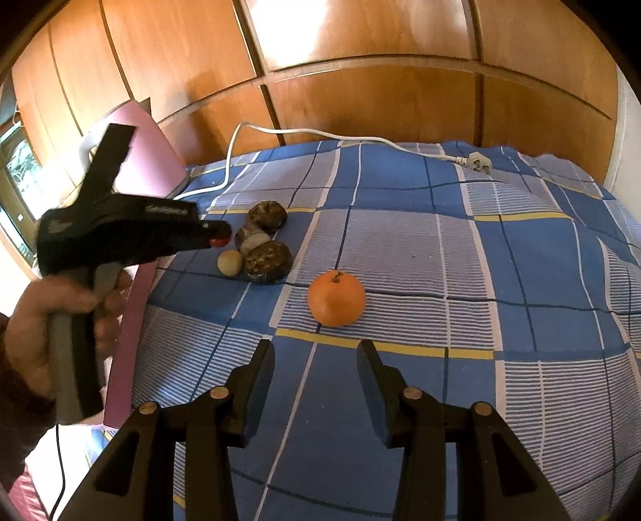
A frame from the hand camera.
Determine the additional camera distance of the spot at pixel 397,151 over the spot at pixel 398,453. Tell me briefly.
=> The spot at pixel 397,151 is 18cm farther back.
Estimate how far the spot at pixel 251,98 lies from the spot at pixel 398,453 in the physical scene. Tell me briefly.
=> About 56cm apart.
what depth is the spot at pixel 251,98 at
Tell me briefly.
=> The spot at pixel 251,98 sits about 38cm away.
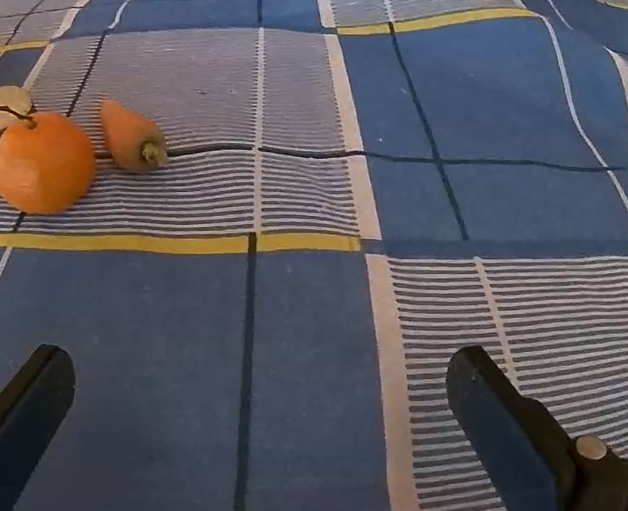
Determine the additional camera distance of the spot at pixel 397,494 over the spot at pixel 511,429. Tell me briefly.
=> The spot at pixel 397,494 is 3cm farther back.
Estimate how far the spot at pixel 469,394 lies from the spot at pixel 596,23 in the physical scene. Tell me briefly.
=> About 37cm apart.
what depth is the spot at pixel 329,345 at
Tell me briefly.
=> The spot at pixel 329,345 sits about 14cm away.
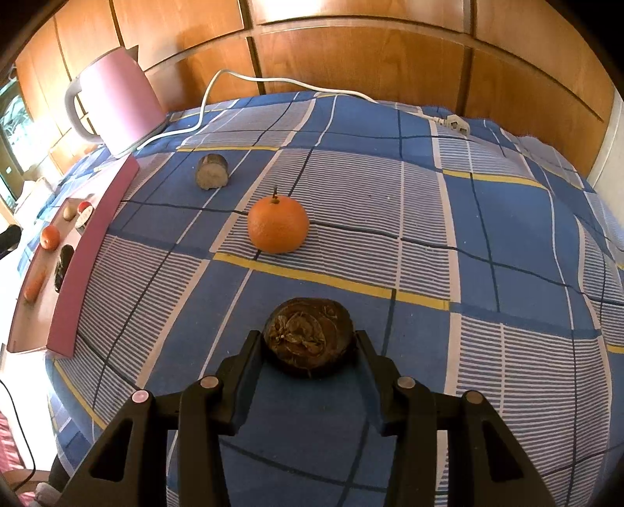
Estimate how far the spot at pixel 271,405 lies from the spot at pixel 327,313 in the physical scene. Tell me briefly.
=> About 6cm apart.
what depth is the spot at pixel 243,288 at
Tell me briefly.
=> The spot at pixel 243,288 sits about 15cm away.
